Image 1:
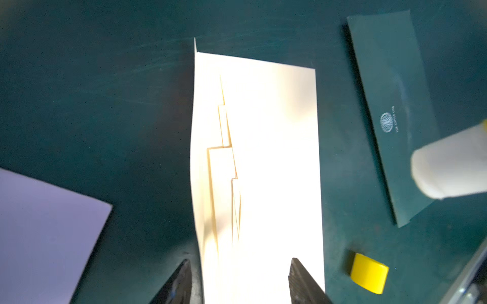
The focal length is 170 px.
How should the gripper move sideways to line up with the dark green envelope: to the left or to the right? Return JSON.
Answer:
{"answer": "right"}
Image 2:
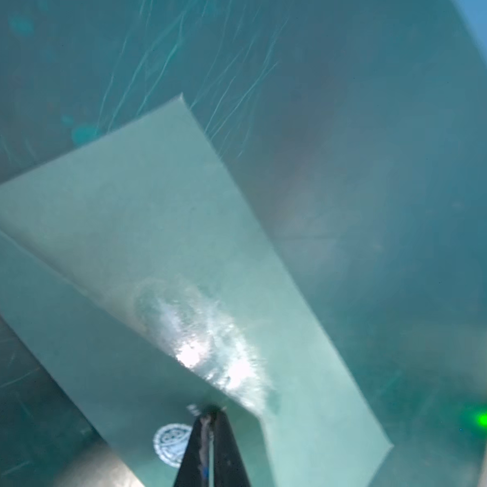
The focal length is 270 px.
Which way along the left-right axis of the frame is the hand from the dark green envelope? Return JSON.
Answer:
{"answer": "right"}
